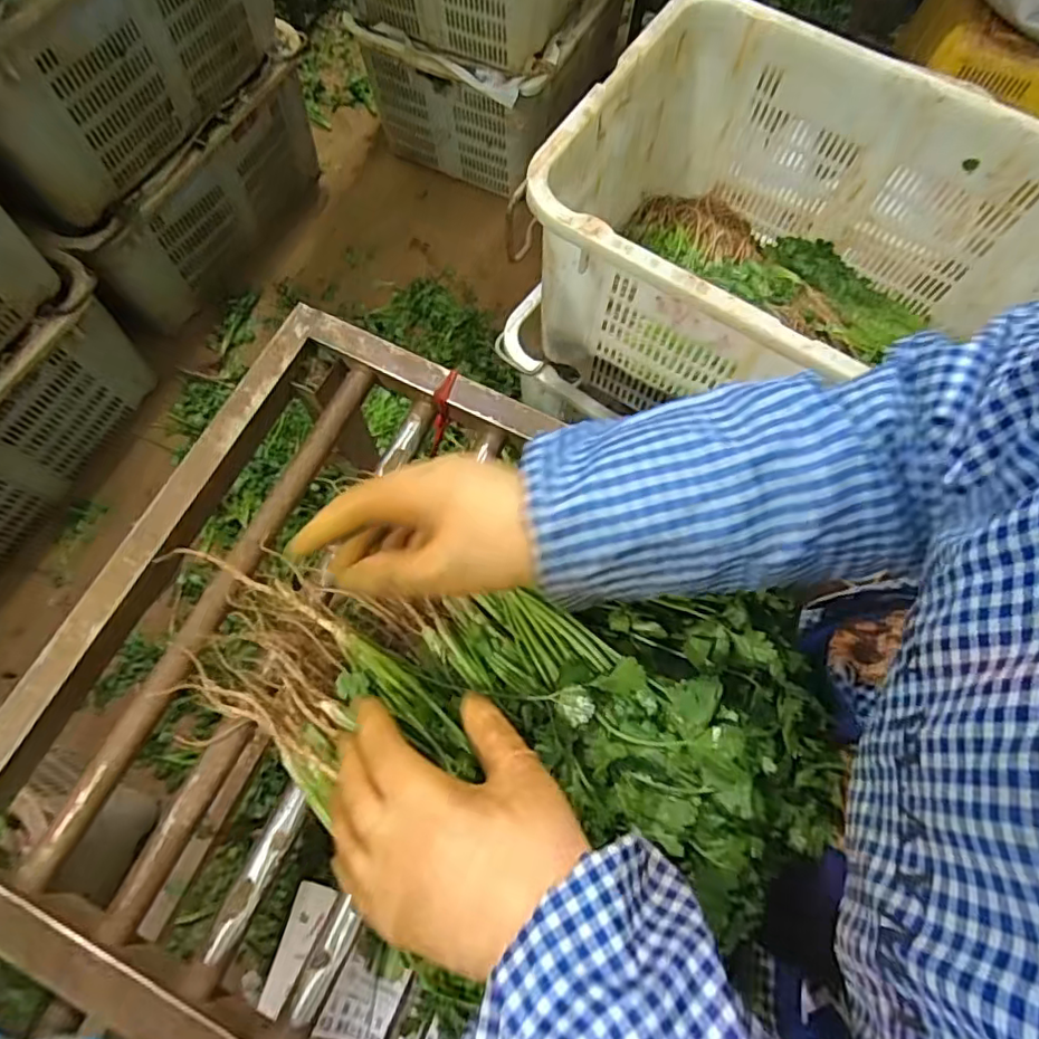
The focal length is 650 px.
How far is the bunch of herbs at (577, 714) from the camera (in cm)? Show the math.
Edge pixels: (218, 624), (843, 804)
Physical size ≈ 39.4 cm
Size in the image = sqrt((843 - 218)^2 + (804 - 624)^2) = 650 px
Depth = focal length * physical size / size in the image = 650 * 39.4 / 650 = 39.4 cm
